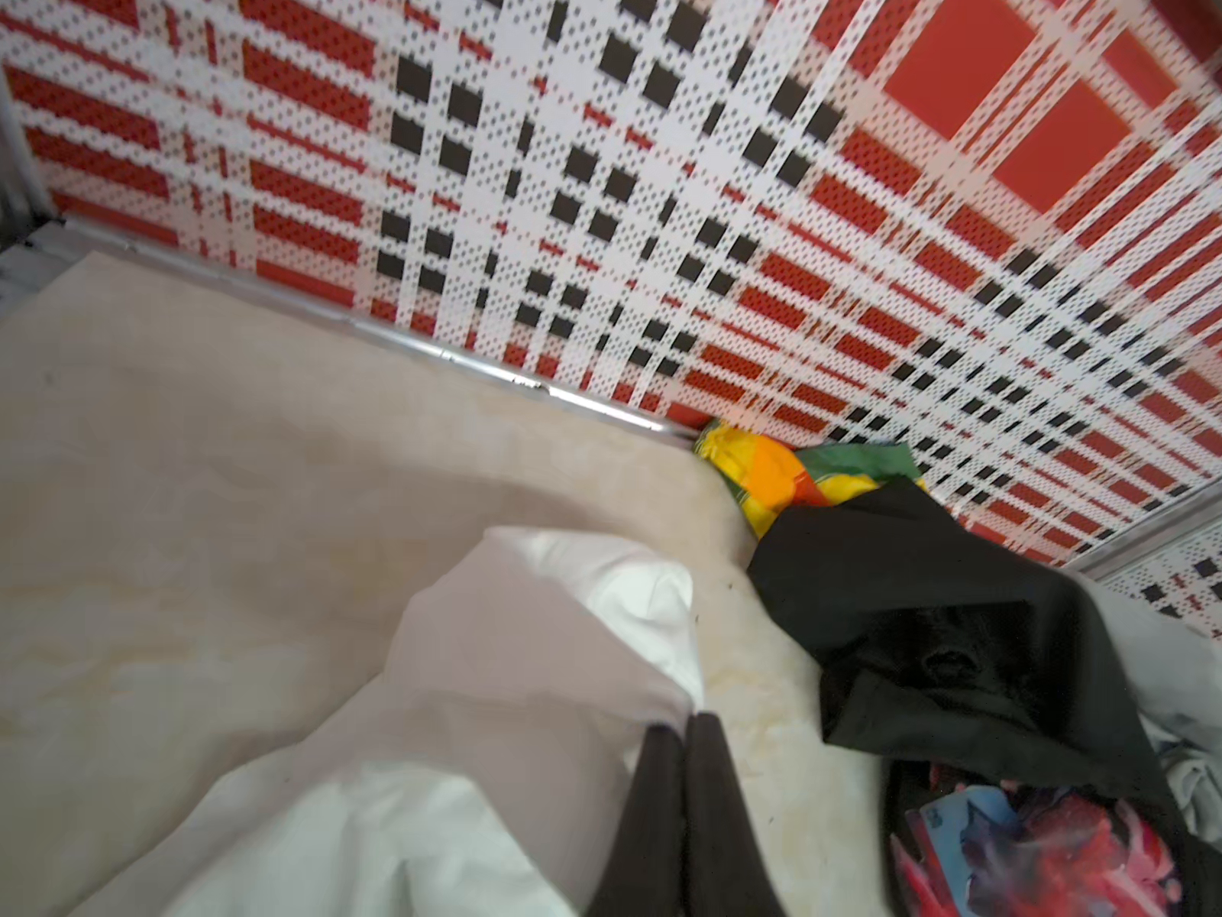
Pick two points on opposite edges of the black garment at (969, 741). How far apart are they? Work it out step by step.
Physical span ≈ 18.7 cm
Endpoints: (887, 788), (1117, 660)
Span in the image = √((1117 - 887)² + (788 - 660)²) = 263 px
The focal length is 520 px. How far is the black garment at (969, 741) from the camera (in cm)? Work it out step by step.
Distance = focal length · physical span / span in the image = 520 · 18.7 / 263 = 37.0 cm
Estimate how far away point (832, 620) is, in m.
0.409
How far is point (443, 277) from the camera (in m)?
0.424
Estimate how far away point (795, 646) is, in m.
0.422
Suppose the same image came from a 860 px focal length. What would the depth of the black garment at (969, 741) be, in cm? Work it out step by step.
Distance = focal length · physical span / span in the image = 860 · 18.7 / 263 = 61.1 cm
